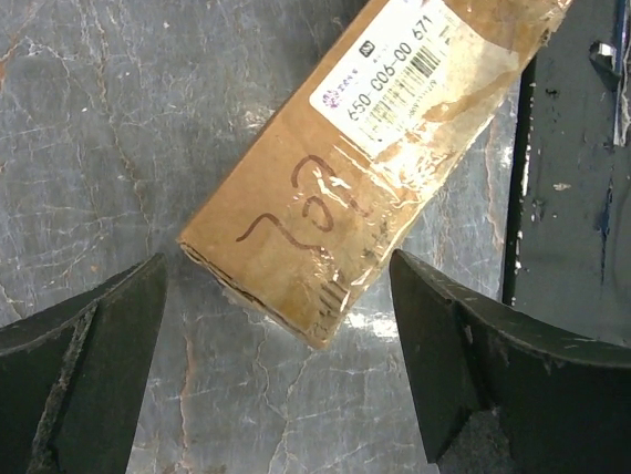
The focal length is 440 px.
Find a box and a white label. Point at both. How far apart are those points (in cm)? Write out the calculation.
Box: at (302, 225), depth ≈ 17.0 cm
White label: at (371, 96), depth ≈ 17.8 cm
Offset across the image ≈ 6.0 cm
Depth offset = 17.8 - 17.0 = 0.8 cm
Total distance = √(offset across the image² + depth offset²) = √(6.0² + 0.8²) = 6.1 cm
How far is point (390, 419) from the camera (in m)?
0.251
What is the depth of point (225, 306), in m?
0.235
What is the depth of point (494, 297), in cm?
26.6
